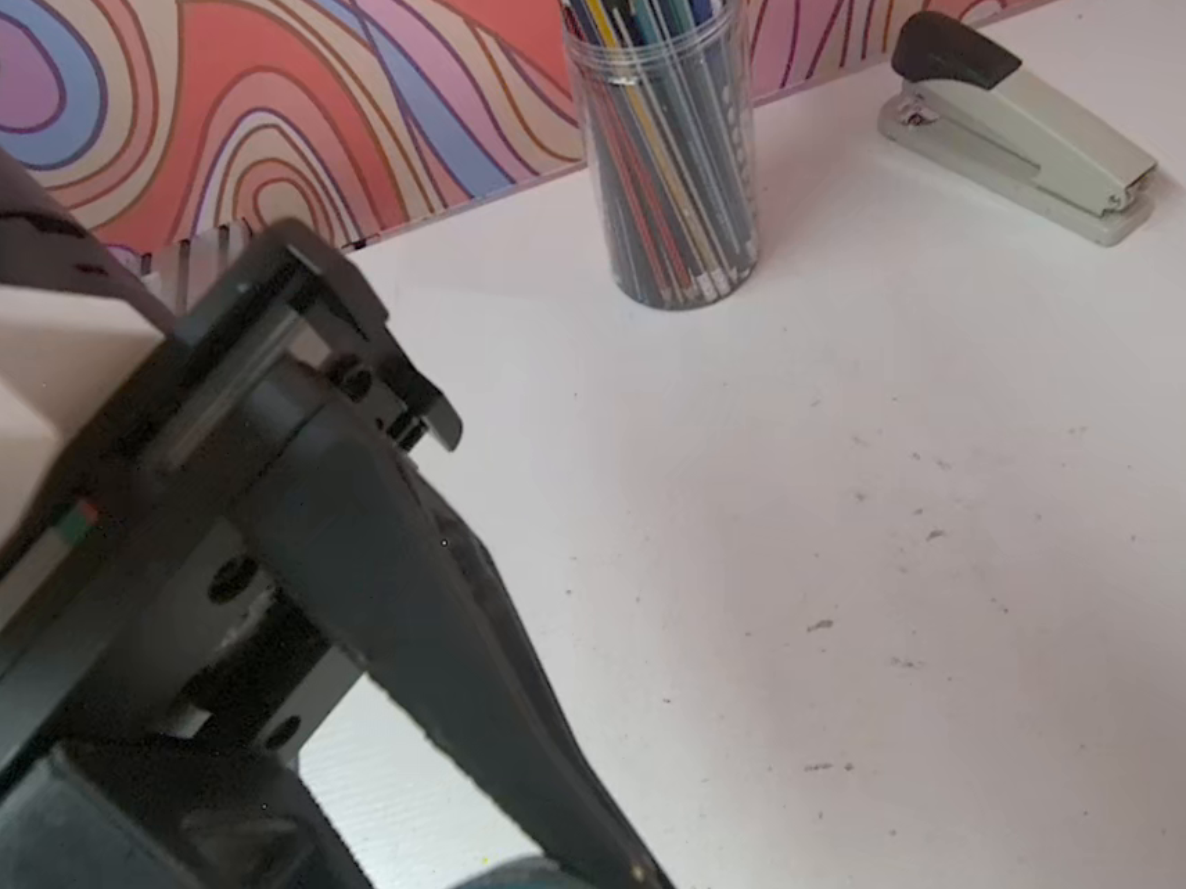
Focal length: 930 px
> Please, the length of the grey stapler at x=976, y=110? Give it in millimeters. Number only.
144
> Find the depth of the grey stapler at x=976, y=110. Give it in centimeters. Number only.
48.3
